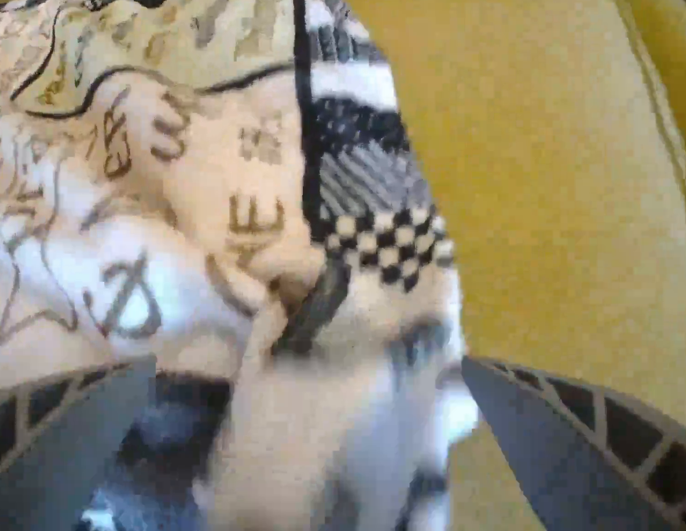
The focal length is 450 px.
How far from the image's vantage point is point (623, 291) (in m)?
0.22

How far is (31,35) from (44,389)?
1.809ft

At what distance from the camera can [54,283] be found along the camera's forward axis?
0.19 m

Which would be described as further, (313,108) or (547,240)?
(313,108)

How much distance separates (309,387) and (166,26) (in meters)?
0.40

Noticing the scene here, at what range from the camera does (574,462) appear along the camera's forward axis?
0.07 meters

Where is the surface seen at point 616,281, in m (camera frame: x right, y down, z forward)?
(0.141, 0.009, 0.225)

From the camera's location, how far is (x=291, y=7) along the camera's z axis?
1.171 ft

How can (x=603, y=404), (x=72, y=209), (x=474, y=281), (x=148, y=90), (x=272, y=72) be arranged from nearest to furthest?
(x=603, y=404)
(x=72, y=209)
(x=474, y=281)
(x=148, y=90)
(x=272, y=72)

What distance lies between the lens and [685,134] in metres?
0.33

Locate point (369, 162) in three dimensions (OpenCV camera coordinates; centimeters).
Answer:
(1.5, -5.7, 24.4)

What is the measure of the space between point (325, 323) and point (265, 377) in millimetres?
29

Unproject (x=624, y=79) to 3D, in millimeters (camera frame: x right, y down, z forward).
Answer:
(225, -145, 331)

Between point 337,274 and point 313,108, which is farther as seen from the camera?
point 313,108

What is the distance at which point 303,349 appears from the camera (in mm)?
155

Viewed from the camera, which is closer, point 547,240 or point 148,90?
point 547,240

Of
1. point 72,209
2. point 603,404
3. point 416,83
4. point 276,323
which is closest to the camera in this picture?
point 603,404

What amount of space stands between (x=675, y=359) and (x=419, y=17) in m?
0.37

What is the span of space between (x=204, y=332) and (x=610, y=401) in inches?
5.17

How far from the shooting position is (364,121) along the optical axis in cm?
26.5

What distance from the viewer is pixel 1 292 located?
20.1 cm

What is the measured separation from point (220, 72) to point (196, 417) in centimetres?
25.1

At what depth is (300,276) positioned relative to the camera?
0.17 m
